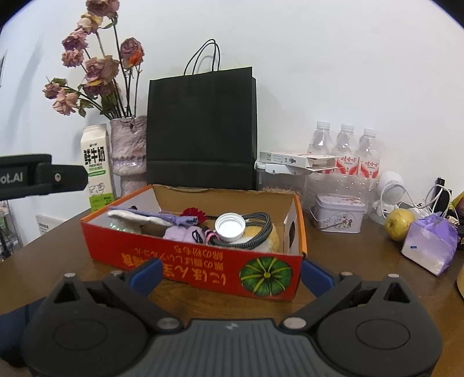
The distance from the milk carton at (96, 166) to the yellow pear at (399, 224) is 70.4 centimetres.
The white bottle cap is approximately 4.4 centimetres in width.
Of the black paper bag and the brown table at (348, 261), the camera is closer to the brown table.
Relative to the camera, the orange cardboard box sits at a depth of 24.5 centimetres.
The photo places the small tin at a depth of 39.8 centimetres.
